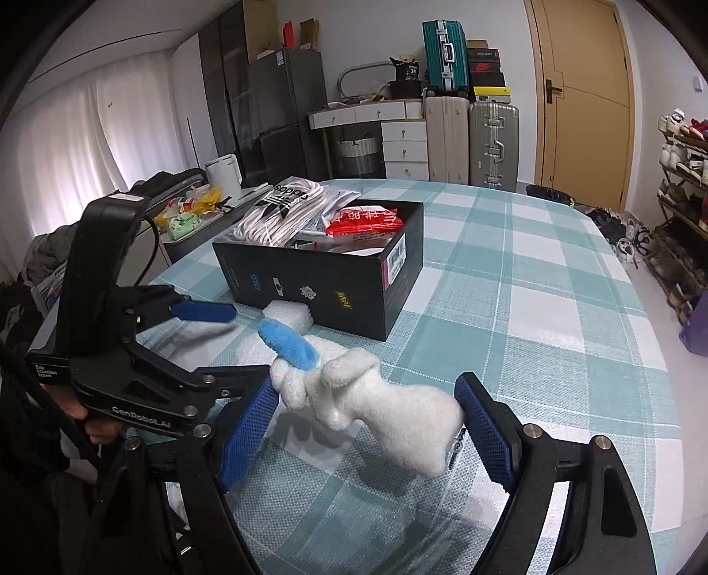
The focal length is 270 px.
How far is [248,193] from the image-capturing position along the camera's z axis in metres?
1.19

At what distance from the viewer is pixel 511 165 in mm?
1579

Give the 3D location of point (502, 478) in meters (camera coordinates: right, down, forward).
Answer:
(0.039, 0.050, 0.060)

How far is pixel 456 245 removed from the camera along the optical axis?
0.35 meters

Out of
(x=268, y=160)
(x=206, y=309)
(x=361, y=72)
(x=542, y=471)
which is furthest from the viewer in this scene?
(x=268, y=160)

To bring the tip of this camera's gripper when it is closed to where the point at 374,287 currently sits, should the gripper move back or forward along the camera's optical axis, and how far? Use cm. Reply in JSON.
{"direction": "forward", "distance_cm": 6.5}

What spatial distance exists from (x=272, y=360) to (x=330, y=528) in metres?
0.14

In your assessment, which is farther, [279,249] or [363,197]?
[363,197]

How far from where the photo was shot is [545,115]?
1477 mm

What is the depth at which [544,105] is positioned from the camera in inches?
55.80

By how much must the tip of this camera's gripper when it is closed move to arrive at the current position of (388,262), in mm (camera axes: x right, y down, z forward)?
(14, -68, 64)

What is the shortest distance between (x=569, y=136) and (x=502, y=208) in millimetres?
2198

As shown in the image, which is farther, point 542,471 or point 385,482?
point 385,482

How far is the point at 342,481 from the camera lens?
5.42 inches

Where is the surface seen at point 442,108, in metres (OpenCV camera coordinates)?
(0.556, -1.445, 1.541)

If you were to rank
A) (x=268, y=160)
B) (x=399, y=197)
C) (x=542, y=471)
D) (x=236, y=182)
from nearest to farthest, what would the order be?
(x=542, y=471)
(x=399, y=197)
(x=236, y=182)
(x=268, y=160)

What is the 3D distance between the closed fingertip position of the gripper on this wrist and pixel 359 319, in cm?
9.7

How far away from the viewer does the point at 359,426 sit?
6.57 inches

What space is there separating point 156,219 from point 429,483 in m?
1.44

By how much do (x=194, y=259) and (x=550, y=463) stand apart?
52.9cm

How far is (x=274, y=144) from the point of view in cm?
231.5

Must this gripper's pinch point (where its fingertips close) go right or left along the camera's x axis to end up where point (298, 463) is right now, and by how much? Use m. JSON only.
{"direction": "left", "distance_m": 0.045}

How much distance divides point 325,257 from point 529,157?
8.285 ft

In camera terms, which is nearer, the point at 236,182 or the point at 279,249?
the point at 279,249

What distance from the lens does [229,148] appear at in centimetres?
262.1

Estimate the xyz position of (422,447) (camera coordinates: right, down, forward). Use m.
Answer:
(0.020, 0.052, 0.088)

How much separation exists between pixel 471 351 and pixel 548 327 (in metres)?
0.09
